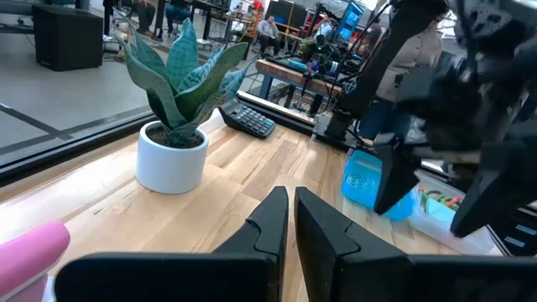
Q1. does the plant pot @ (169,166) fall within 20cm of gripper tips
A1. No.

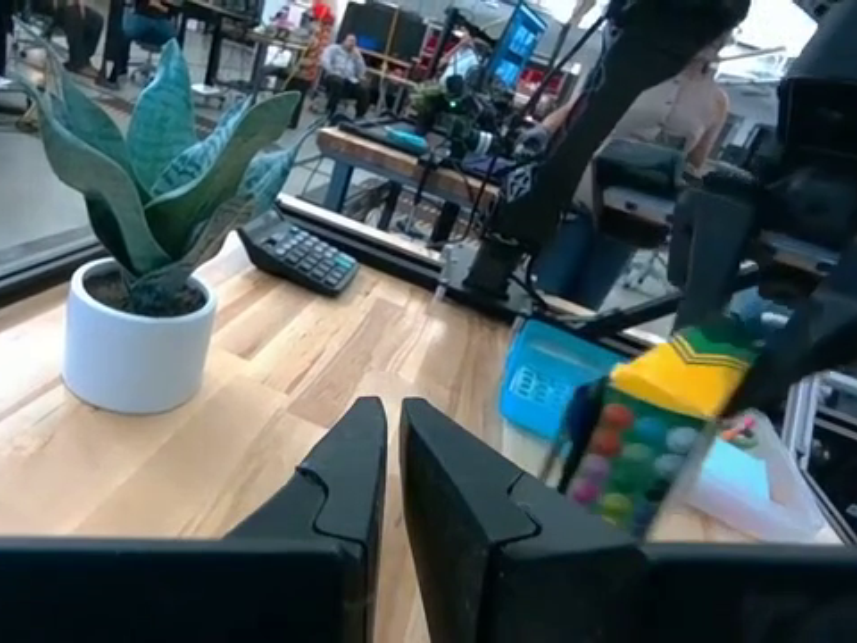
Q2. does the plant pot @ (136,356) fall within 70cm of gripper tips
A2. Yes.

